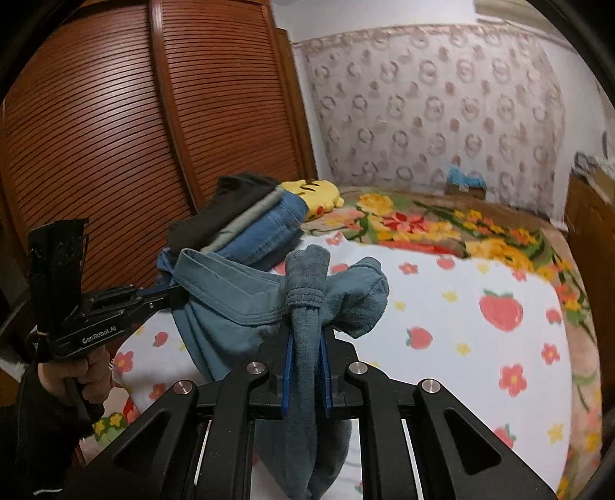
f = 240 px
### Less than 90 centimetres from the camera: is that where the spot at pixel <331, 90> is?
no

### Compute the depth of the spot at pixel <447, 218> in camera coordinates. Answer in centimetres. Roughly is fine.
107 centimetres

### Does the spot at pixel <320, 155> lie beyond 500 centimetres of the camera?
no

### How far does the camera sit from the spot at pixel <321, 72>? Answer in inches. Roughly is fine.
66 inches

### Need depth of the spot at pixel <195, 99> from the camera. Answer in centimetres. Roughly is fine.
79 centimetres

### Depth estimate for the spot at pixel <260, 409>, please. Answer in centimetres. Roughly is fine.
7 centimetres

